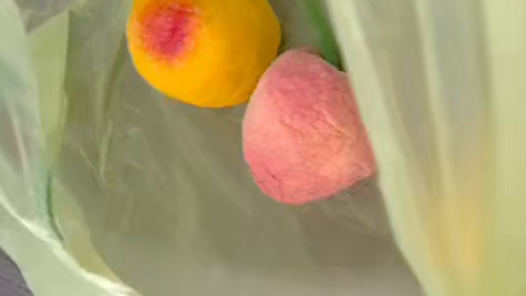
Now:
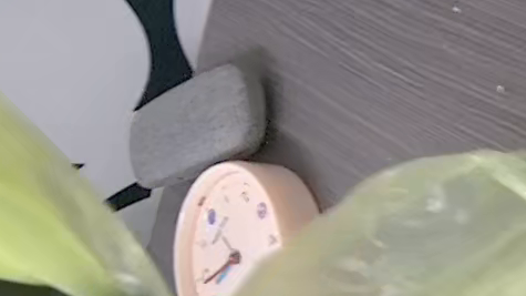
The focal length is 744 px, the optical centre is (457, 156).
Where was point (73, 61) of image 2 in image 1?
out of view
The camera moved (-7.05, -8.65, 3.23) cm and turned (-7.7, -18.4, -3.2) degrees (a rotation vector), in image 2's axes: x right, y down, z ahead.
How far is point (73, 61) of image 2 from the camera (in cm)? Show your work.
Same point in image 1: out of view, so can't triangulate
Estimated depth ≈ 59.5 cm
